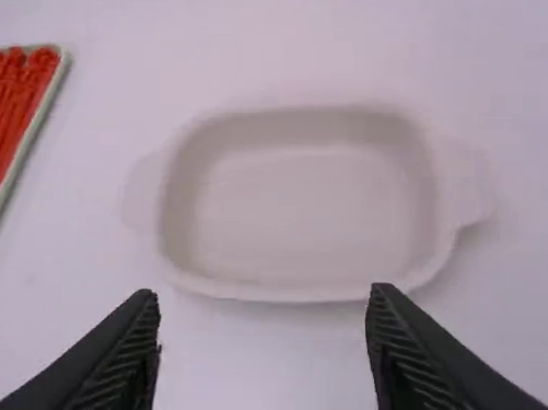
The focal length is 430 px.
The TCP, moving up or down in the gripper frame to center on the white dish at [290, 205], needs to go 100 mm down.
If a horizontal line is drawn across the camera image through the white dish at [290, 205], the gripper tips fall below it.
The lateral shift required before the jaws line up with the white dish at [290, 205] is 19 mm to the right.
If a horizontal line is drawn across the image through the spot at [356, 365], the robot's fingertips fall above it.
